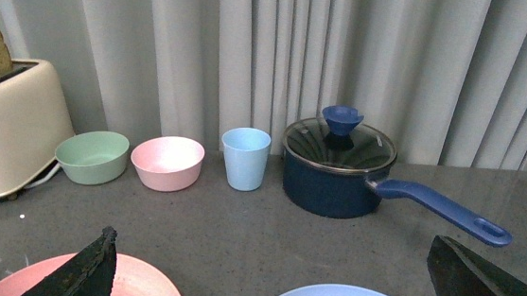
[request] Looking at this frame, how far are the fingertips from the long handle @ (462, 217), in cm? Reply in plain English.
[reply] approx 40.0cm
